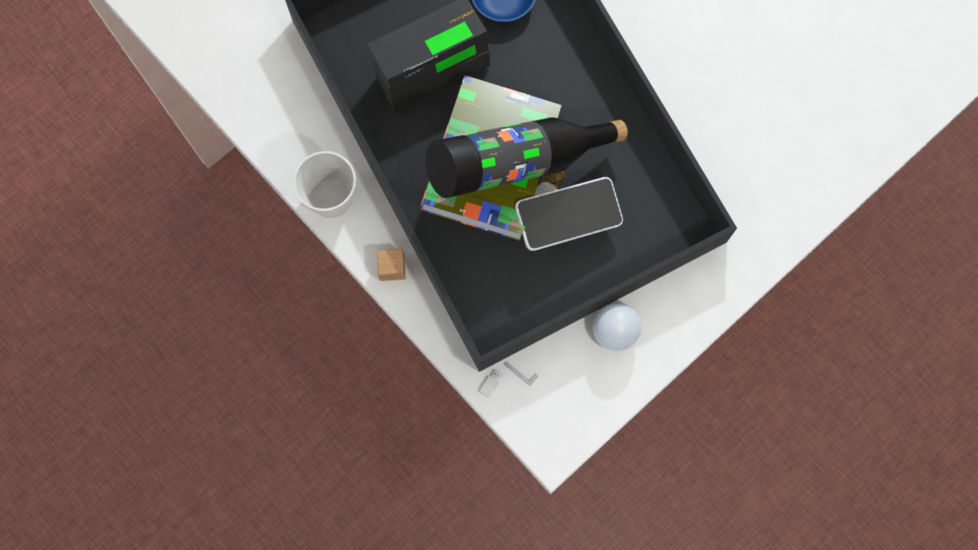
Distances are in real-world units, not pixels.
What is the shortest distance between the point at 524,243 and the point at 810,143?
444 millimetres

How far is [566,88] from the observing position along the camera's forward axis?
70.25 inches

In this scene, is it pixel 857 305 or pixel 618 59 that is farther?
pixel 857 305

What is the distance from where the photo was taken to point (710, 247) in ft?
5.586

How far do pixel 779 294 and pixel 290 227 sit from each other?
42.80 inches

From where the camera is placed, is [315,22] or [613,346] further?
[315,22]

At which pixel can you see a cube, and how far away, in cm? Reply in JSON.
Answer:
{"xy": [391, 264], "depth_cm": 168.7}

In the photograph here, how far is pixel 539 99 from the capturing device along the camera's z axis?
1727 millimetres

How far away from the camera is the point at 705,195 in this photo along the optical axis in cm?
169.8

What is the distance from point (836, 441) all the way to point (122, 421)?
4.991ft

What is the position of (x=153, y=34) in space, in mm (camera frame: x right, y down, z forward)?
(-501, -358, 1808)

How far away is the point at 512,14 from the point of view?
71.09 inches

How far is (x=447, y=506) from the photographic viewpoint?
2547mm

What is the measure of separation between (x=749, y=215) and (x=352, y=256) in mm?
572

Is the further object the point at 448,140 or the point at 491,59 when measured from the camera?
the point at 491,59

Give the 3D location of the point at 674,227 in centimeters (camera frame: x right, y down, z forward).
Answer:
(26.5, -6.8, 173.4)

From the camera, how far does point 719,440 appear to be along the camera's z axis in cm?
258.0

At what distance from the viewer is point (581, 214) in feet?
5.514

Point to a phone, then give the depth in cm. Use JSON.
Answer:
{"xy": [568, 213], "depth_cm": 167.6}
